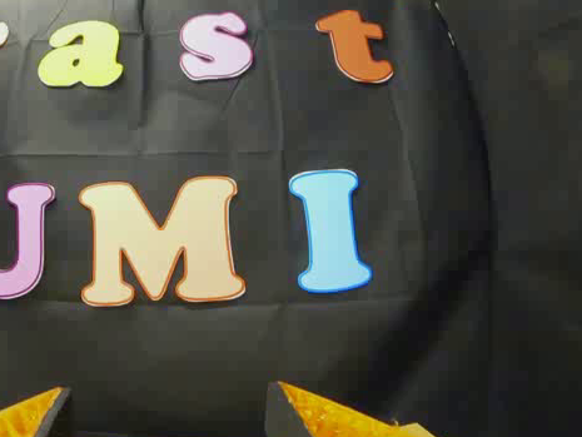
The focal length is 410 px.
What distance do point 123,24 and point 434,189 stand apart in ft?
3.182

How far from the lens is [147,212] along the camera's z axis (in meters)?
0.839

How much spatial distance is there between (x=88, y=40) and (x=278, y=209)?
2.480ft

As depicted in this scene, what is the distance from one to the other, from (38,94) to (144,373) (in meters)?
0.824

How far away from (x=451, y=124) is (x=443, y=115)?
3.2cm

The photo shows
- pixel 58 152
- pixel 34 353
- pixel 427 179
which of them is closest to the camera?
pixel 34 353

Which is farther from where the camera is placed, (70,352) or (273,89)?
(273,89)

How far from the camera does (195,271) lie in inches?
32.50

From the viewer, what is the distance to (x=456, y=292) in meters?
0.936

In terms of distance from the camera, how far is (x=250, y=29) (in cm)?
104.0

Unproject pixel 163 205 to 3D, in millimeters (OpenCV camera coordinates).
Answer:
(-271, -33, 852)

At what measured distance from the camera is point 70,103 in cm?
88.3

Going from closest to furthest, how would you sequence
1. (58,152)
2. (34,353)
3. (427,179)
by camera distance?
(34,353) → (58,152) → (427,179)

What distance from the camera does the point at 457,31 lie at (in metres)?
1.080

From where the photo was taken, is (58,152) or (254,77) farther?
(254,77)

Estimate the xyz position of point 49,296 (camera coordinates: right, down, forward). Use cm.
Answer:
(-49.9, 18.6, 74.2)

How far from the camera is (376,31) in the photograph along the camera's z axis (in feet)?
3.598

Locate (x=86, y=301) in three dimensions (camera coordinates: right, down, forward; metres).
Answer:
(-0.414, 0.195, 0.759)

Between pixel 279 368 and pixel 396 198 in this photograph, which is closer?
pixel 279 368

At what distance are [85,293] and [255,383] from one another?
0.421m

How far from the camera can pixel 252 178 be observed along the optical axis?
0.913 m

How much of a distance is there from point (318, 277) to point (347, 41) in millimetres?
729

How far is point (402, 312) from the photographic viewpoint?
2.903 ft
